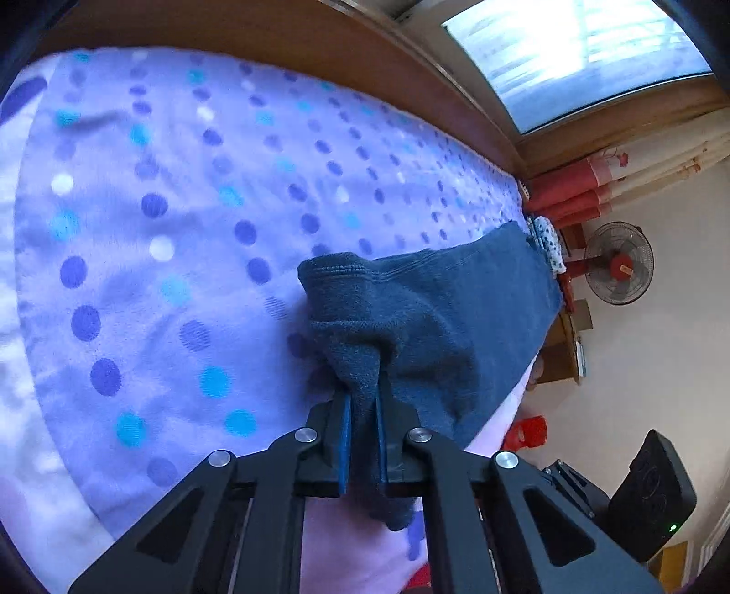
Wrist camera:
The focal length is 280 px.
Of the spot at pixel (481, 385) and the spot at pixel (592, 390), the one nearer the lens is the spot at pixel (481, 385).
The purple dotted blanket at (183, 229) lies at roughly 10.0 cm from the camera.
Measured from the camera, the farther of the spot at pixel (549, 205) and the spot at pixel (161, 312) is the spot at pixel (549, 205).
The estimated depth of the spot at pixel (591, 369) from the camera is 135.1 cm.
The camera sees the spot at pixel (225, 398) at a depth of 9.9 cm.
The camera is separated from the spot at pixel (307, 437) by 7.8 cm.
